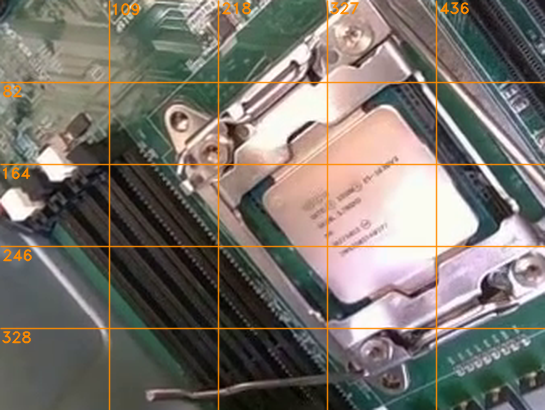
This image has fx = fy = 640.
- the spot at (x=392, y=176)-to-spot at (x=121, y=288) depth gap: 4.2 centimeters
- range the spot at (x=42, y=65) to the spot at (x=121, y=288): 7.0 centimeters
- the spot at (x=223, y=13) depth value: 16.1 centimeters
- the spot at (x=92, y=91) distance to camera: 18.0 centimeters
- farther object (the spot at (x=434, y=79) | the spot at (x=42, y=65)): The spot at (x=42, y=65)
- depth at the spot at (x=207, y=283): 18.8 centimeters
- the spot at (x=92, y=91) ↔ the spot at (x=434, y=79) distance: 9.3 centimeters
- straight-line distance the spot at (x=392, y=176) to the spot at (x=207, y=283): 6.6 centimeters
